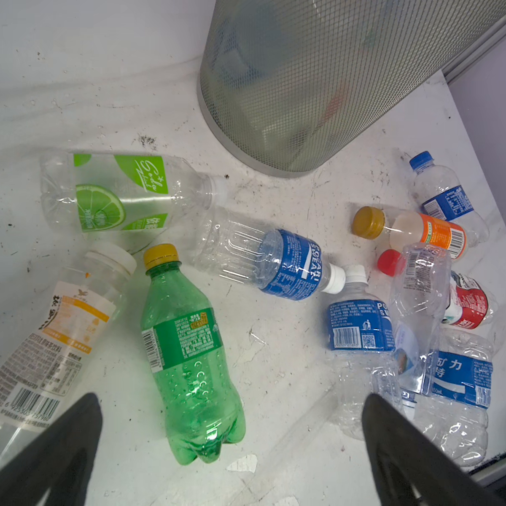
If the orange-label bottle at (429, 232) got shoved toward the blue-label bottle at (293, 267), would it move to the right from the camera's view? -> no
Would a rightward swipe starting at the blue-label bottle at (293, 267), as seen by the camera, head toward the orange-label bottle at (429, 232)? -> yes
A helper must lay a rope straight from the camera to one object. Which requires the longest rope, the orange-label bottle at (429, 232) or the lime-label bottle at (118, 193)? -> the orange-label bottle
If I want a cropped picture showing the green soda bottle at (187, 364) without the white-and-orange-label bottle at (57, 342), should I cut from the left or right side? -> left
